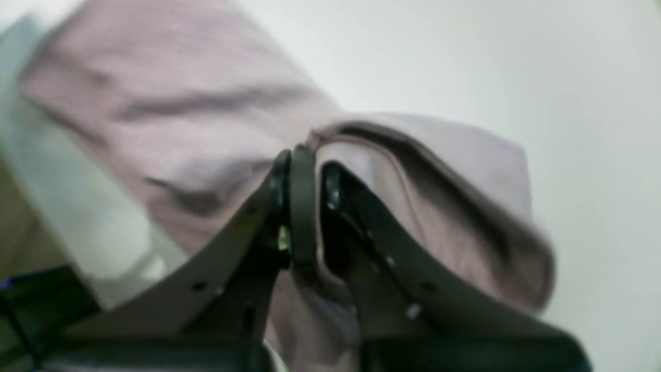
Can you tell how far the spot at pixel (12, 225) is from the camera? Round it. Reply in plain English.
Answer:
It's 83 centimeters away.
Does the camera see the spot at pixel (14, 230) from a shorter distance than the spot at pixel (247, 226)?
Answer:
No.
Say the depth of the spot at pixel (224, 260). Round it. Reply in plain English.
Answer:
It's 6 centimeters away.
